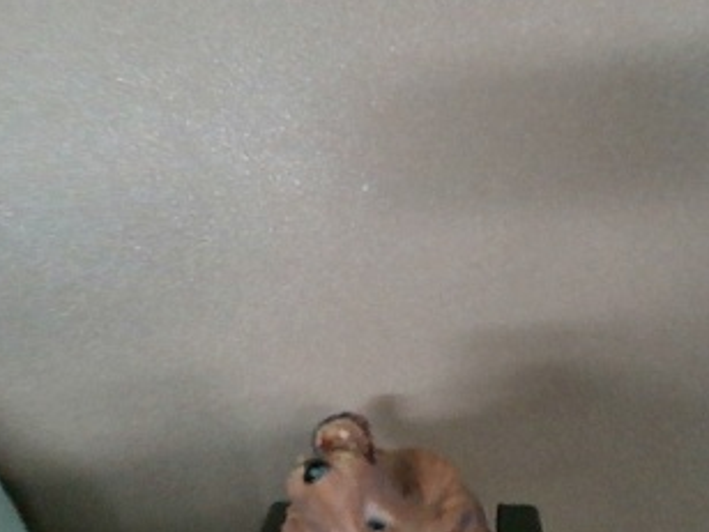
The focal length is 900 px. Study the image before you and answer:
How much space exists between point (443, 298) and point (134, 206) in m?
0.07

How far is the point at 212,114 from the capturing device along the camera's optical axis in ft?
0.65

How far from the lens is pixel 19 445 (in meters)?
0.22

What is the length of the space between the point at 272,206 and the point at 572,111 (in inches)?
2.69

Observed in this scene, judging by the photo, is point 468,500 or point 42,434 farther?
point 42,434

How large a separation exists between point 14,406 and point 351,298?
0.08 meters

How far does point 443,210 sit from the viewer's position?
19.4 cm

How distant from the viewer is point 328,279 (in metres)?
0.20

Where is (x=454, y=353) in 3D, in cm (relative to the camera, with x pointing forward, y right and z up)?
(19.9, 2.3, -1.9)

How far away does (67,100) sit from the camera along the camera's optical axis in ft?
0.67

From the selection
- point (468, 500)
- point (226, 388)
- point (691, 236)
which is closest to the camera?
point (468, 500)

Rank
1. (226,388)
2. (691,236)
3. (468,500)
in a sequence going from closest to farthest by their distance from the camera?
(468,500) → (691,236) → (226,388)

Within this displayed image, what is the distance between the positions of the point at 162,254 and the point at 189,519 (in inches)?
2.45

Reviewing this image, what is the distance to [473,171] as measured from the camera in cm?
19.2

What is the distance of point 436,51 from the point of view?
0.19 metres

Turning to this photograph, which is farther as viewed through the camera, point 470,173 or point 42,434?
point 42,434

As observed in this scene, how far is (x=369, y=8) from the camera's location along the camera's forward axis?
19.0cm

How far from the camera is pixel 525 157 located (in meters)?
0.19

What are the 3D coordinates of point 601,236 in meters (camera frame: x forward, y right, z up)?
(0.190, 0.054, 0.007)

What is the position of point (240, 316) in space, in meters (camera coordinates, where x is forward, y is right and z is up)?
(0.204, -0.025, -0.011)

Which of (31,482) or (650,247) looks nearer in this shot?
(650,247)

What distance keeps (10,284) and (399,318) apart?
0.290 feet

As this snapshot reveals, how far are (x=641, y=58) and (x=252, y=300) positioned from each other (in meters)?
0.10
